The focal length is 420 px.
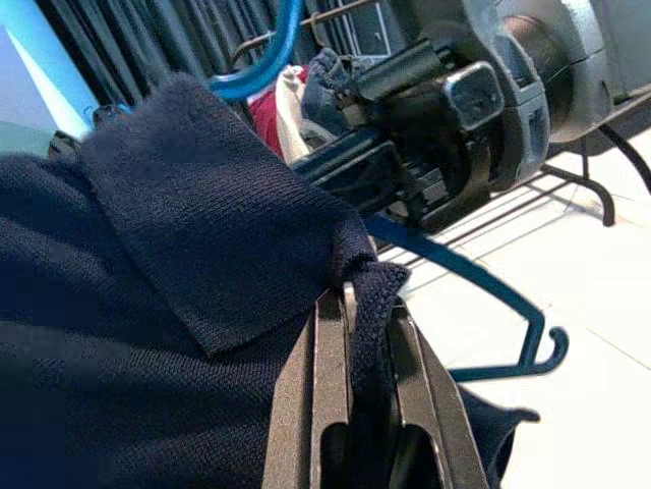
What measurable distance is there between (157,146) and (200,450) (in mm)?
80

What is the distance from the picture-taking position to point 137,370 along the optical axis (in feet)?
0.345

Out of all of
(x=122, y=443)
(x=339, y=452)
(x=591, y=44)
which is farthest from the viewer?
(x=591, y=44)

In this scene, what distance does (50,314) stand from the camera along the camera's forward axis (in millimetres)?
109

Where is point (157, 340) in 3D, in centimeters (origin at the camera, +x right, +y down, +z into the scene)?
(-4.5, 2.6, 10.8)

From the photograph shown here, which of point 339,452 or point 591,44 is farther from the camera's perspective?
point 591,44

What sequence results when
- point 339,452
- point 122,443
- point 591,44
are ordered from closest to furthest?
point 339,452 → point 122,443 → point 591,44

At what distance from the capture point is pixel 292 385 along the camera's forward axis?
0.242ft

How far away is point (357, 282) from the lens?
9.1 centimetres

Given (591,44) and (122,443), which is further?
(591,44)

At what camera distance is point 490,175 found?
0.140 m

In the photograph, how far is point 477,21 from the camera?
0.120 meters

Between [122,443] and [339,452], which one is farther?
[122,443]

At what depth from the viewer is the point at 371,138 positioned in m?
0.130

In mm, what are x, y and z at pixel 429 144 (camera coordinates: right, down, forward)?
(32, -31, 129)

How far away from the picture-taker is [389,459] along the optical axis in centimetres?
7.1

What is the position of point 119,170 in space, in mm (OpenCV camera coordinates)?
(-58, -20, 114)

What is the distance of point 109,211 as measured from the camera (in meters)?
0.111

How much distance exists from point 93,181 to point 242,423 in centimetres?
7.6

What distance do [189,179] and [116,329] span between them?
0.044 m

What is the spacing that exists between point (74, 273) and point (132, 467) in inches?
2.00

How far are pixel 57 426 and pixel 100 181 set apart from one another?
0.064 meters
